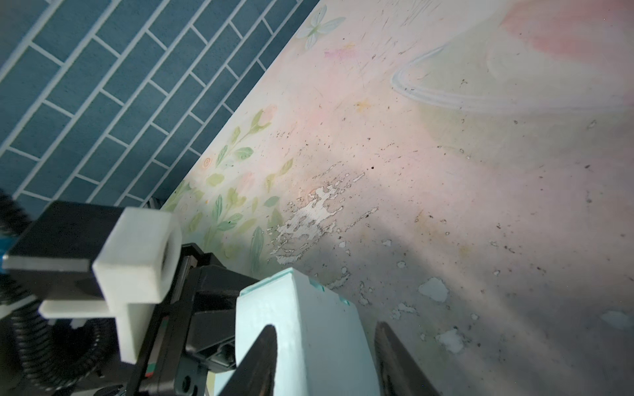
- Camera-wise, point x=358, y=235 or point x=455, y=286, which is closer? Return JSON.
- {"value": "point x=455, y=286"}
- i need the depth for point x=582, y=209
Measure in metres. Return JSON.
- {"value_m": 0.163}
- Distance from camera: which is greater, point x=122, y=349 or point x=224, y=93? Return JSON.
- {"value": "point x=224, y=93"}
- If I'm looking through this camera, how far away is point x=92, y=194 in metres? Return JSON.
- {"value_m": 0.453}
